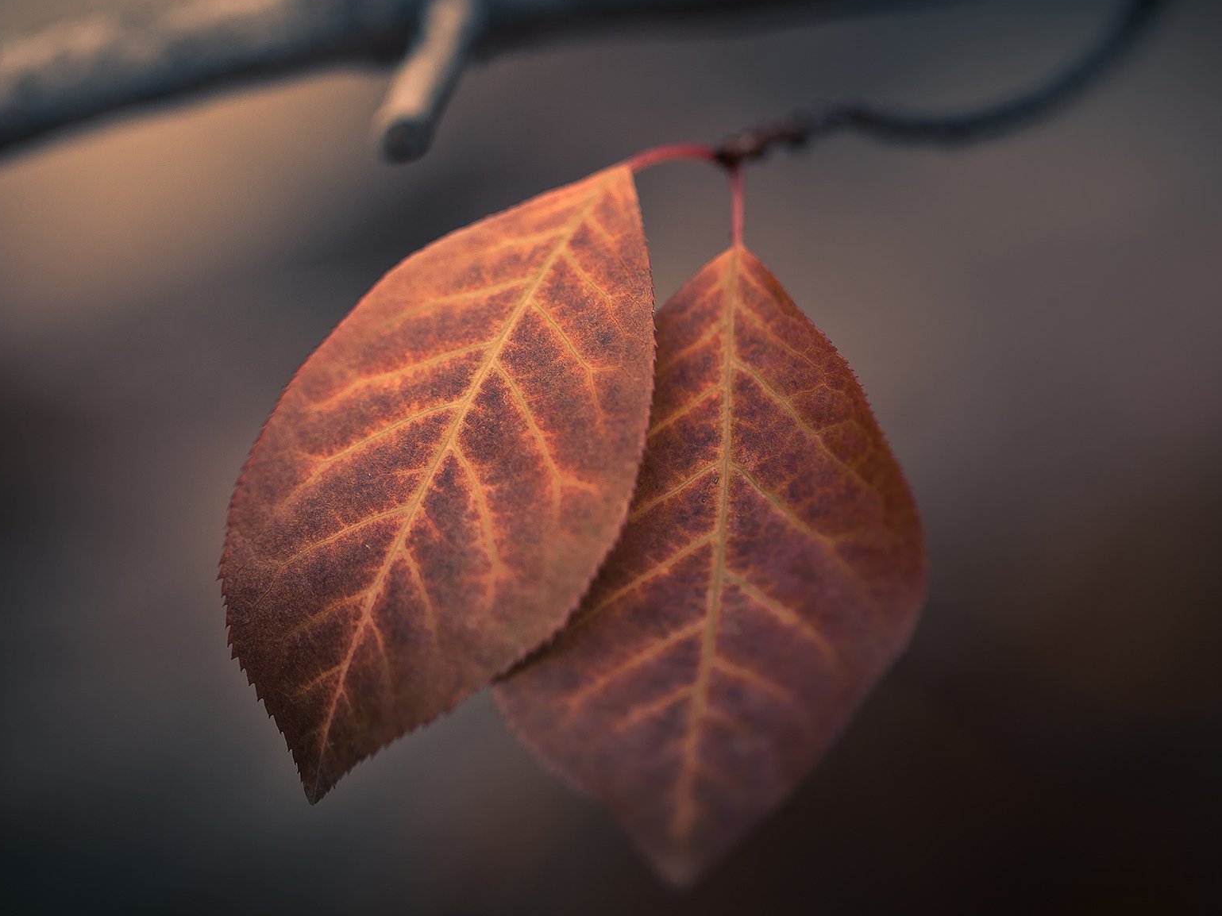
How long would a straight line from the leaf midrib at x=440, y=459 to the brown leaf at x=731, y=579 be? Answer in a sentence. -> The brown leaf at x=731, y=579 lies at a distance from the leaf midrib at x=440, y=459 of about 2.4 cm.
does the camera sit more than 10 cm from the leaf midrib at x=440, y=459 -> no
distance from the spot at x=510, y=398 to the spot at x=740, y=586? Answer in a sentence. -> Measured in 3D, the distance from the spot at x=510, y=398 to the spot at x=740, y=586 is 2.3 cm.
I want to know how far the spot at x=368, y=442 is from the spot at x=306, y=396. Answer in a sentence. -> The spot at x=306, y=396 lies at a distance from the spot at x=368, y=442 of about 0.8 cm.
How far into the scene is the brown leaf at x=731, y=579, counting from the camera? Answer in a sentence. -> As far as I can tell, the brown leaf at x=731, y=579 is 7.4 cm from the camera.
